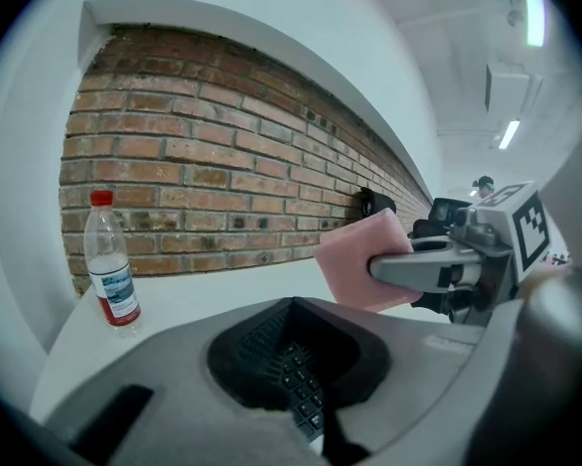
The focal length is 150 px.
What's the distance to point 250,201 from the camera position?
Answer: 42.7 cm.
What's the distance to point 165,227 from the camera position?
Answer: 30.8 cm.
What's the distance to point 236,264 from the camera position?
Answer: 44.9 cm.
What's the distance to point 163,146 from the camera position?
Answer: 25.8 cm.
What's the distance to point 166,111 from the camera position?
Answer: 23.3 cm.
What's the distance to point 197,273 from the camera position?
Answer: 38.2 cm.
